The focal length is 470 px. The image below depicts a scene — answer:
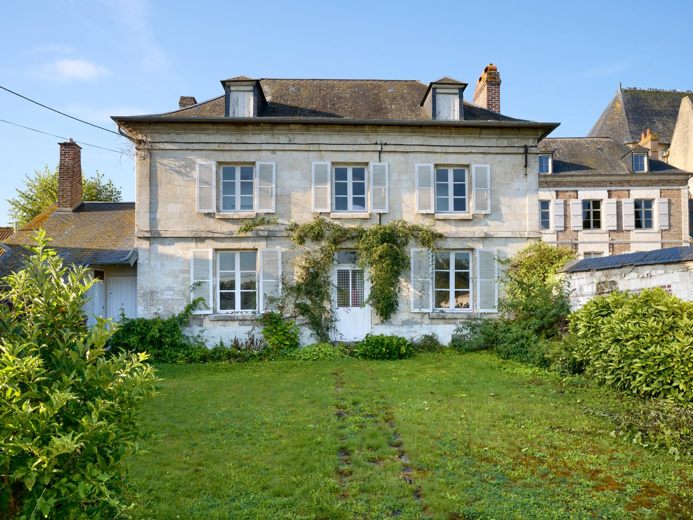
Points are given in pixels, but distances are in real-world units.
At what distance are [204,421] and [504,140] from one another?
32.2 feet

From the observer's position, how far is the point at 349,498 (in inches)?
145

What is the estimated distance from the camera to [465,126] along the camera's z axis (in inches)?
458

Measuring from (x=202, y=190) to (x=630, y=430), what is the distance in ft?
32.4

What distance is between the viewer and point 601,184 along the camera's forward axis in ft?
65.6

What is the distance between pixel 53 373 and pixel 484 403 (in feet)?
17.9

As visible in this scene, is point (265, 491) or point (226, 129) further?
point (226, 129)

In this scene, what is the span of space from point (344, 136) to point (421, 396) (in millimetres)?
7129

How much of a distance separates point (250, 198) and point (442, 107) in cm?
540

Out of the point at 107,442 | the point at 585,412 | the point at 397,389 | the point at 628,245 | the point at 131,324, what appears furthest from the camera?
the point at 628,245

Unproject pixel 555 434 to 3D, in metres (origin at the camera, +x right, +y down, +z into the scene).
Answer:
(2.26, 1.88, 5.02)

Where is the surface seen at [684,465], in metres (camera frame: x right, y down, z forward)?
(3.00, 1.83, 4.13)

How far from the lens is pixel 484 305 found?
11600mm

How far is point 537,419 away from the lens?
5604 millimetres

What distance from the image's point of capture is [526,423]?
544 cm

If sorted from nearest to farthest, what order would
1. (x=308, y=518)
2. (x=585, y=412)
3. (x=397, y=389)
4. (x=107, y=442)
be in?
(x=107, y=442), (x=308, y=518), (x=585, y=412), (x=397, y=389)

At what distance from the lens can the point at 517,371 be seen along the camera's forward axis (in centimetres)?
849

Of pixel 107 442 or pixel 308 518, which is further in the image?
pixel 308 518

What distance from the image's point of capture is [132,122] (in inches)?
444

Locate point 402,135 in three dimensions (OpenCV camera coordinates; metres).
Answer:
(1.42, -3.13, 11.72)

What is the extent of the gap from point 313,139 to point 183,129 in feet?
10.5

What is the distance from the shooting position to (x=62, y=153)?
13.5m

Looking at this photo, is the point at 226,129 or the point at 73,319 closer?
the point at 73,319
